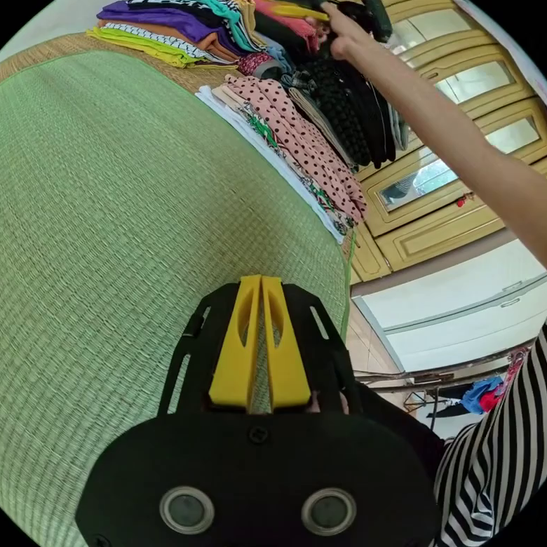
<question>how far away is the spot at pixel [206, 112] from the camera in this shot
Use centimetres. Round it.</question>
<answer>Approximately 20 cm.</answer>
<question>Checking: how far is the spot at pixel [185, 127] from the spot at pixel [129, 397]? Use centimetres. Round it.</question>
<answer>Around 24 cm, point to point.</answer>
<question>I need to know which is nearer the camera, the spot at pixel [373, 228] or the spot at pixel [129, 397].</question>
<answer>The spot at pixel [129, 397] is the nearer one.</answer>
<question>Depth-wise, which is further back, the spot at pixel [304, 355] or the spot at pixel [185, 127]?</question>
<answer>The spot at pixel [185, 127] is the more distant one.</answer>
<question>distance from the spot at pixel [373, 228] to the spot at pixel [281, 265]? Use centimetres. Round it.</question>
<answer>Estimated: 98 cm.</answer>
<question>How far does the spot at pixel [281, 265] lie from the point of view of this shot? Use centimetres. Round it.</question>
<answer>Depth: 18 cm.</answer>
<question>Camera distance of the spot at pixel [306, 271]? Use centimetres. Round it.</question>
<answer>Around 20 cm.</answer>
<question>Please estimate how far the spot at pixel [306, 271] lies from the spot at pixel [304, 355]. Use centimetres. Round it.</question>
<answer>The distance is about 13 cm.</answer>
